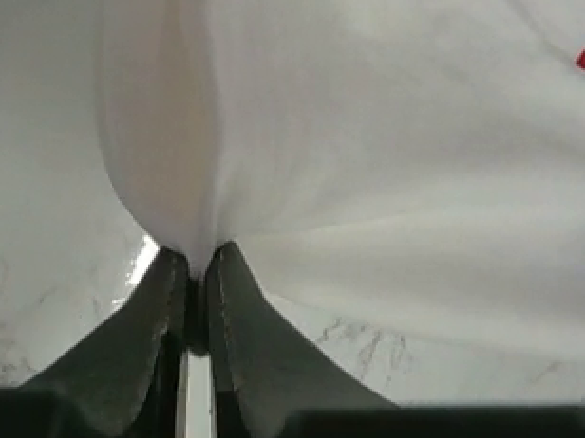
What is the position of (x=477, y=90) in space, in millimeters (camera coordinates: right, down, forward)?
(64, -45, 266)

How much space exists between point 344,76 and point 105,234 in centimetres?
8.5

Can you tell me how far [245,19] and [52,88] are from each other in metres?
0.054

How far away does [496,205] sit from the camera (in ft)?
0.987

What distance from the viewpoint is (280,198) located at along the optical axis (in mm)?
226

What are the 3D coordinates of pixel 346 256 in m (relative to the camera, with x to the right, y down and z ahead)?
(0.018, 0.013, 0.262)

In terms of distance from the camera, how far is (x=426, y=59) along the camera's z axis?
24.5cm

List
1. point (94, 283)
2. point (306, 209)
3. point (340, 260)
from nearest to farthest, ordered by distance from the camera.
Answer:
point (94, 283) < point (306, 209) < point (340, 260)

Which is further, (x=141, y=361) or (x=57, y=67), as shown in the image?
(x=57, y=67)

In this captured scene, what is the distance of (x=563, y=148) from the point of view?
1.012 feet

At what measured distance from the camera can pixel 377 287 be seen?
278 millimetres

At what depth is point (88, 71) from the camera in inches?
7.30

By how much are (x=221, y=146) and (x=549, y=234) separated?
192 mm

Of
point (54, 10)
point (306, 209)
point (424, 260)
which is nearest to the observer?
point (54, 10)

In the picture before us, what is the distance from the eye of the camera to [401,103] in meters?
0.246

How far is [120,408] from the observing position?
7.2 cm

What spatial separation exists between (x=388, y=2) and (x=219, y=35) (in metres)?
0.063

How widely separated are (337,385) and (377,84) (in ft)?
0.547

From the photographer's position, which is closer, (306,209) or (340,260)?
(306,209)

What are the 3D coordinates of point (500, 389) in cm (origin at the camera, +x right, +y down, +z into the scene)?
(10.3, 8.5, 39.5)

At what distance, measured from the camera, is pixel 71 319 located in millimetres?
218

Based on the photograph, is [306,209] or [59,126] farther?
[306,209]

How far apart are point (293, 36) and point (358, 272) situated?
0.313 feet
